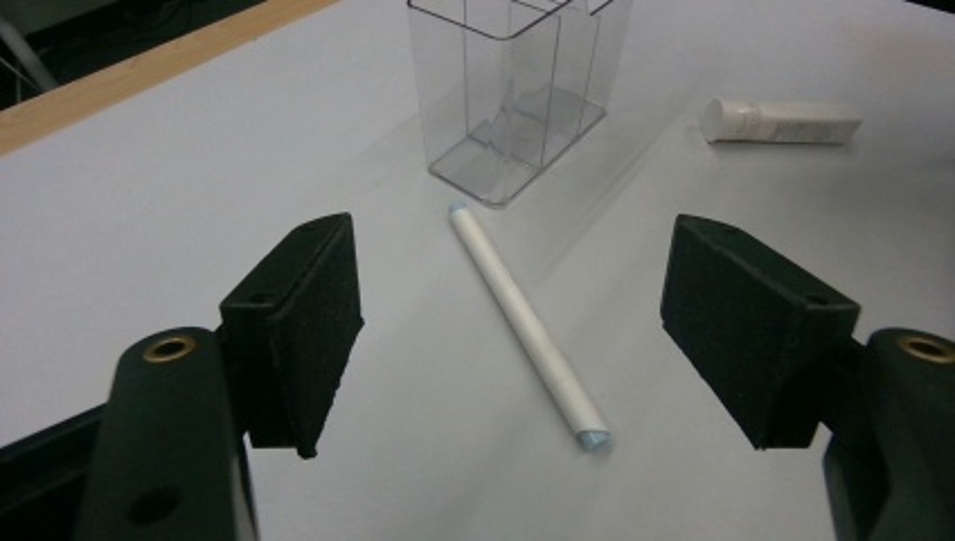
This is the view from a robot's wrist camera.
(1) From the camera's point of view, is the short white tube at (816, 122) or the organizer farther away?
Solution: The short white tube.
